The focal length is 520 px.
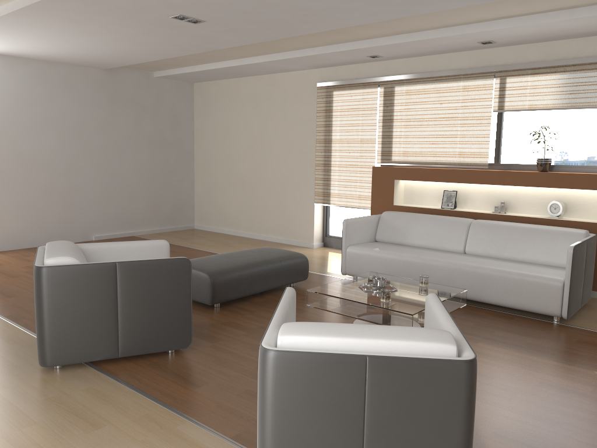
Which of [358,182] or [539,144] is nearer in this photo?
[539,144]

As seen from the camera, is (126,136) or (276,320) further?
(126,136)

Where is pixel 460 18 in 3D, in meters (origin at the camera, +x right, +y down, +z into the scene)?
(1.48, -1.88, 4.73)

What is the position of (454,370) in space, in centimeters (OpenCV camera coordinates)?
(52, 49, 172)

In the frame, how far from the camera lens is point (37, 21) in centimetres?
481

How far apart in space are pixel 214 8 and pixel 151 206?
4755 millimetres

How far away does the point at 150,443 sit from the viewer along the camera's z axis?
237 cm

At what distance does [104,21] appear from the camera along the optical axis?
476 centimetres

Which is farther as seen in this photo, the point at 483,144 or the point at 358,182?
the point at 358,182

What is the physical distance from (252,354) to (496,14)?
3.60 metres

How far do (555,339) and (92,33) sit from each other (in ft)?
16.7

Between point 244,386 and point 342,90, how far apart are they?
15.8ft

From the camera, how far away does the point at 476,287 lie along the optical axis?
15.1ft

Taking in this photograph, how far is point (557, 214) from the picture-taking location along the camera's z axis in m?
5.33

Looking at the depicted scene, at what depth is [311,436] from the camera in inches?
70.6

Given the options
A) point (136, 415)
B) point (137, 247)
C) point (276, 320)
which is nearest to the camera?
point (276, 320)

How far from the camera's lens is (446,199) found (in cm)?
608

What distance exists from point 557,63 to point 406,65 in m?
1.72

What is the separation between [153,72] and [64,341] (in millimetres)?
6085

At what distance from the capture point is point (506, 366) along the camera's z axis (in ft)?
11.0

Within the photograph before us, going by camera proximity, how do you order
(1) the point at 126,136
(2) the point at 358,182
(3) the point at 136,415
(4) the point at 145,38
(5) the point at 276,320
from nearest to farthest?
(5) the point at 276,320, (3) the point at 136,415, (4) the point at 145,38, (2) the point at 358,182, (1) the point at 126,136

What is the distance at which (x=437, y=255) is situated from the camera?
5023 mm

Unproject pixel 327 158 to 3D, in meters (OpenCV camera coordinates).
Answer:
(0.40, -0.90, 7.13)
